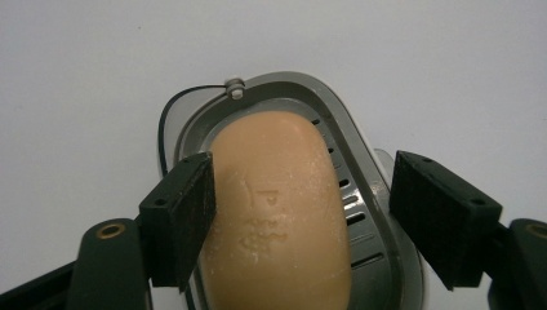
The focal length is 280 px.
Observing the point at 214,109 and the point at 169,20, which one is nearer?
the point at 214,109

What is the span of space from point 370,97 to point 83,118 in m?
0.193

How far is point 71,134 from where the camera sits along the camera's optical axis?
0.178 meters

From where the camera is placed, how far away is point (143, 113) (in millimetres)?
185

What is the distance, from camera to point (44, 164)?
17.0cm

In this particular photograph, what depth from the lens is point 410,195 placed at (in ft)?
0.267

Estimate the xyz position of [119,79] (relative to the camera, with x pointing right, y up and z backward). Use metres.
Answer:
(-0.108, 0.053, -0.197)

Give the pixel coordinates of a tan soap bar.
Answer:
(278,213)

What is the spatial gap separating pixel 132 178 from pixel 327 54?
157 millimetres

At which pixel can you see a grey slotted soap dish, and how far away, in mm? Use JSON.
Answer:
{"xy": [361, 194], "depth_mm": 114}

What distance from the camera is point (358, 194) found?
11.5cm

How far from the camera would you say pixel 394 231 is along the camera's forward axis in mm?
89

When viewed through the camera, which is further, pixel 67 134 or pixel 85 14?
pixel 85 14

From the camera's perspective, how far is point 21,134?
0.585 ft

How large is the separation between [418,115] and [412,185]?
12.2 cm

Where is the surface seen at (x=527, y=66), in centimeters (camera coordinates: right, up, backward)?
(18.4, 6.4, -20.0)

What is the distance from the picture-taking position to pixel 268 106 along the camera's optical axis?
144mm

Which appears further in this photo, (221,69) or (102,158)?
(221,69)

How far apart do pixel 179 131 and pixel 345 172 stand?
0.080 metres
